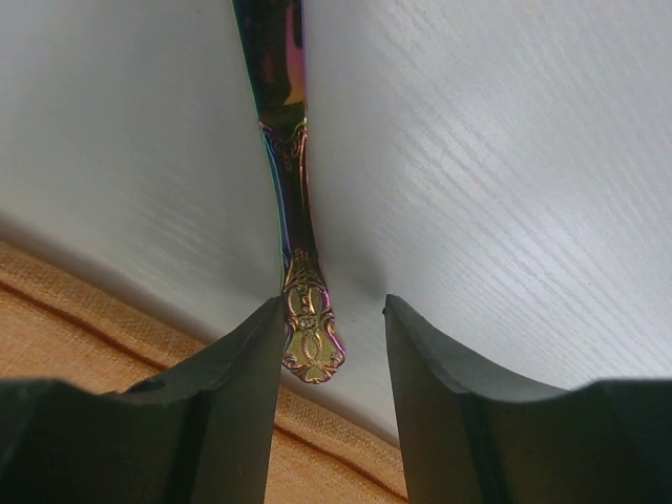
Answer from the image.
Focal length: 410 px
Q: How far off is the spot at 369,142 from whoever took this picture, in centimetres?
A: 12.2cm
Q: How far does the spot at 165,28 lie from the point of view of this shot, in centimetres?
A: 10.5cm
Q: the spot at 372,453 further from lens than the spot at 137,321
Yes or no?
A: yes
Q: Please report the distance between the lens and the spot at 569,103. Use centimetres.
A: 11.8cm
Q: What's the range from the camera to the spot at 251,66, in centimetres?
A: 10.7cm
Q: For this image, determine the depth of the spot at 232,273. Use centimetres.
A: 14.5cm
